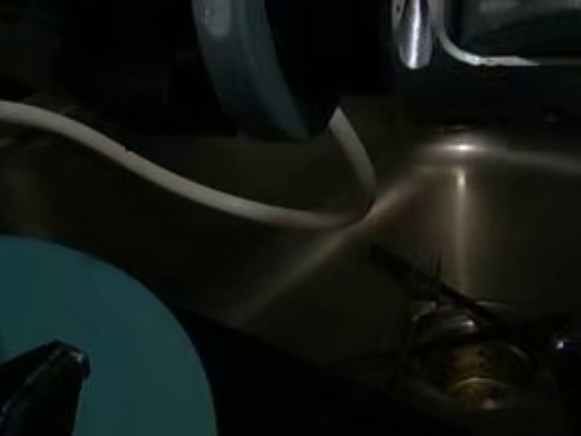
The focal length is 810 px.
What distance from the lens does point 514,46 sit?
13.2 centimetres

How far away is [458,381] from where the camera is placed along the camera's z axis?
0.485m

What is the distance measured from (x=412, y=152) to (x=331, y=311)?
0.176 m

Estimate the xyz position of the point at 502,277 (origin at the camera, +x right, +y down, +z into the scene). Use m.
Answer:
(0.143, 0.040, 0.553)

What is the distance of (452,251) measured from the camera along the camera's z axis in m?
0.578

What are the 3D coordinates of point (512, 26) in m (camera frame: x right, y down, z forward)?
(0.034, -0.030, 0.129)

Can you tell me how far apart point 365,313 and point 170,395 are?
37.1cm

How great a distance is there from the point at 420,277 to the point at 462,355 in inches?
2.96

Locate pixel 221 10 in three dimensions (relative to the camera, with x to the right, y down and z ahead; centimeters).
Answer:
(-1.1, -3.4, 13.2)

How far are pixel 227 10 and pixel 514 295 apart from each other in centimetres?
44.3

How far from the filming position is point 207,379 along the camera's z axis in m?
0.176

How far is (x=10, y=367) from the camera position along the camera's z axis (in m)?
0.099

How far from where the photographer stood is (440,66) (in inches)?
5.34

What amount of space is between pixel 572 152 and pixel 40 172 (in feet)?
1.322

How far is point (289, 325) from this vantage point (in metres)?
0.526

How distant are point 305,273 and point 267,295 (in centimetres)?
3.8

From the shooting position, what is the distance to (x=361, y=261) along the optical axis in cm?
57.8

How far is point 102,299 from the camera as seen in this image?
0.645ft

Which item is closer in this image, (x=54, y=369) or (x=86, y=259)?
(x=54, y=369)
